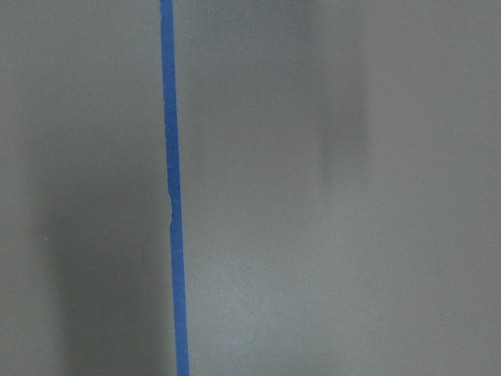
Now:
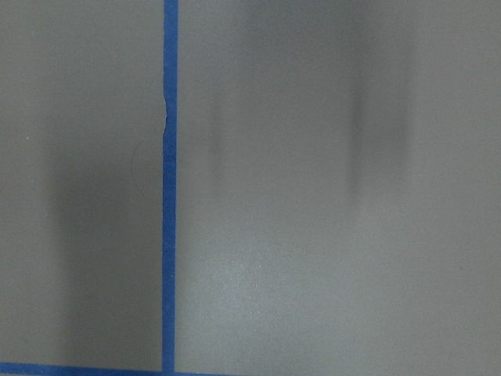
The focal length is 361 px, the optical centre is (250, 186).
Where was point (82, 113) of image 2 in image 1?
[95, 213]
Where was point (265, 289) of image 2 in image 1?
[271, 355]
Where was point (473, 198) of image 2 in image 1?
[444, 258]
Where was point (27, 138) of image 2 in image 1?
[45, 239]
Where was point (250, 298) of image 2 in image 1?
[258, 365]
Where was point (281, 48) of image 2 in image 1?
[268, 145]
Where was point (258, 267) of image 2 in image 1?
[263, 336]
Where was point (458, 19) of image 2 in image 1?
[414, 110]
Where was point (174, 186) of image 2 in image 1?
[182, 271]
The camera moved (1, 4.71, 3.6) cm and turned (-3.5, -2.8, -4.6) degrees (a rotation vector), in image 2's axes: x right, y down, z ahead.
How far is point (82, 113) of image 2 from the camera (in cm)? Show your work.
Same point in image 1: (95, 213)
Lens distortion: small
Without the rotation = (95, 213) rotated by (3.5, 2.8, 4.6) degrees = (115, 179)
Disparity in y = 179 - 113 = 66 px
Pixels from centre = 179 - 186 = -7 px
Depth = (focal length × move down - pixels from centre × move ahead) / disparity = (361 × 4.71 - (-7) × 3.6) / 66 = (1700.31 - (-25.2)) / 66 = 1725.51 / 66 = 26.1 cm
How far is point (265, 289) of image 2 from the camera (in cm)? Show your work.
Same point in image 1: (271, 355)
Lens distortion: small
Without the rotation = (271, 355) rotated by (3.5, 2.8, 4.6) degrees = (276, 331)
Disparity in y = 331 - 289 = 42 px
Pixels from centre = 331 - 186 = 145 px
Depth = (focal length × move down - pixels from centre × move ahead) / disparity = (361 × 4.71 - 145 × 3.6) / 42 = (1700.31 - 522) / 42 = 1178.31 / 42 = 28.1 cm
